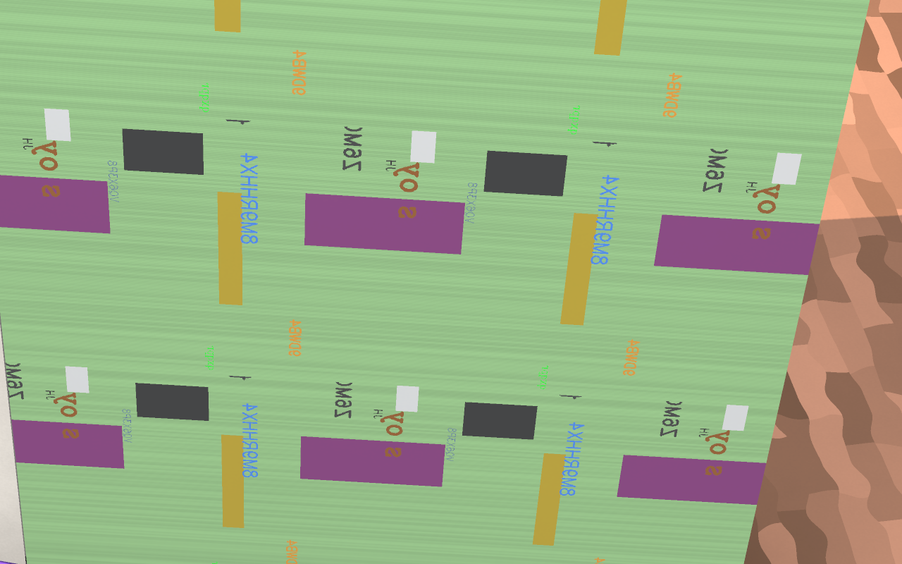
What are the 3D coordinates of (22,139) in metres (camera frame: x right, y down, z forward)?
(-0.101, -0.033, 0.548)

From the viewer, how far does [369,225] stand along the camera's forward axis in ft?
1.851

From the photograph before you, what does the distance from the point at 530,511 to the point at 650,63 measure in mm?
157

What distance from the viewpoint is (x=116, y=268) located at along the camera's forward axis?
0.576 metres

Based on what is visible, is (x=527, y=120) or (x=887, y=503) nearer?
(x=527, y=120)

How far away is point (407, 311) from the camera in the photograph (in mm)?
584

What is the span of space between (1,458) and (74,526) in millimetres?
32

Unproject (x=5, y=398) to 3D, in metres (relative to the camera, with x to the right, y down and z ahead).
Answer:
(-0.123, 0.032, 0.640)

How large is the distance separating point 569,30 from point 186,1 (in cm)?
8.6

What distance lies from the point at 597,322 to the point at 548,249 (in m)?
0.028

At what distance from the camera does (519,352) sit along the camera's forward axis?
59.3 cm

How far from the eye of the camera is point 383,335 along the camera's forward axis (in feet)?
1.935

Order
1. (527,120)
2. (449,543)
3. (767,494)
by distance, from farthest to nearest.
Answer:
1. (767,494)
2. (449,543)
3. (527,120)

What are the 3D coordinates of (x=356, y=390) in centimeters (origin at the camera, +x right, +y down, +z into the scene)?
(-2.5, 2.8, 60.4)

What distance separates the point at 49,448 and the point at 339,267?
0.105 m

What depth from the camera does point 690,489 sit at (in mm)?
627

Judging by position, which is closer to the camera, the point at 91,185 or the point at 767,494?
the point at 91,185

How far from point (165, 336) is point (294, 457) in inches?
2.14

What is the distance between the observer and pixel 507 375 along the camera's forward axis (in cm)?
59.9

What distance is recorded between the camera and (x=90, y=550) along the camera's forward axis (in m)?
0.651

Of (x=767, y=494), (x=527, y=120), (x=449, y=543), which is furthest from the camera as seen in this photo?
(x=767, y=494)

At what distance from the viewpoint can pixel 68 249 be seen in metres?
0.572
